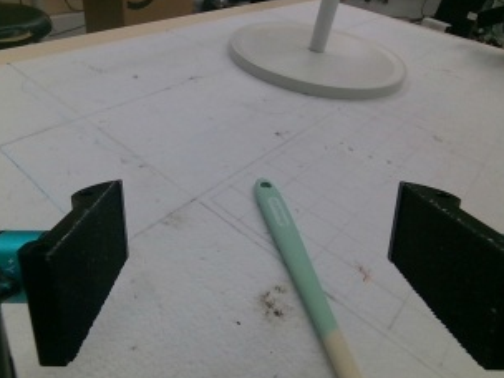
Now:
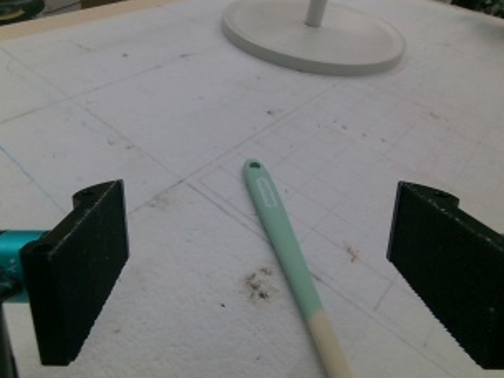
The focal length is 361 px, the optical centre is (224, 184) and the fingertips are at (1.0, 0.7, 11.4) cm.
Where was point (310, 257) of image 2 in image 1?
[323, 276]
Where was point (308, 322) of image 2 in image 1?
[323, 341]
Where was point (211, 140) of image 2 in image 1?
[222, 159]
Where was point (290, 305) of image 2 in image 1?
[306, 324]
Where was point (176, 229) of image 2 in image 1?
[190, 247]
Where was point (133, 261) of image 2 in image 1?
[147, 276]
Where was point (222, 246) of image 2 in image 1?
[236, 264]
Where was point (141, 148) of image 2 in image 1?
[154, 167]
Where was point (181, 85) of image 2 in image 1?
[191, 106]
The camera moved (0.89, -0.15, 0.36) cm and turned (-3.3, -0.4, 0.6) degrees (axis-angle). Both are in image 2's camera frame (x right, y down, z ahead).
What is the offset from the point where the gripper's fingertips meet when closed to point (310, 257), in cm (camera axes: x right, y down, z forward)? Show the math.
Same point in image 1: (323, 276)
Lens distortion: small
Corrected for the turn = (323, 276) rotated by (3.3, 0.4, -0.6) degrees = (325, 253)
Shift in x = 325 - 310 = 15 px
Pixels from centre = 325 - 224 = 101 px
Depth = (focal length * move right - pixels from centre * move ahead) / shift = (361 * 0.89 - 101 * 0.36) / 15 = (321.29 - 36.36) / 15 = 284.93 / 15 = 19.0 cm
Right of the camera = (x - centre x) * depth / focal length = (310 - 224) * 19.0 / 361 = 4.5 cm
Down from the camera = (y - centre y) * depth / focal length = (257 - 184) * 19.0 / 361 = 3.8 cm
Offset = (right, down, depth) - fingertips = (4.5, 3.8, 19.0) - (1.0, 0.7, 11.4) = (3.5, 3.1, 7.6) cm
Between the fingers? no
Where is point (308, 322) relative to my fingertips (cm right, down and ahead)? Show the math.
Same point in image 1: (323, 341)
Lens distortion: small
Corrected for the turn = (323, 341) rotated by (3.3, 0.4, -0.6) degrees = (325, 316)
Shift in x = 325 - 308 = 17 px
Pixels from centre = 325 - 224 = 101 px
Depth = (focal length * move right - pixels from centre * move ahead) / shift = (361 * 0.89 - 101 * 0.36) / 17 = (321.29 - 36.36) / 17 = 284.93 / 17 = 16.8 cm
Right of the camera = (x - centre x) * depth / focal length = (308 - 224) * 16.8 / 361 = 3.9 cm
Down from the camera = (y - centre y) * depth / focal length = (322 - 184) * 16.8 / 361 = 6.4 cm
Offset = (right, down, depth) - fingertips = (3.9, 6.4, 16.8) - (1.0, 0.7, 11.4) = (2.9, 5.7, 5.4) cm
Between the fingers? no
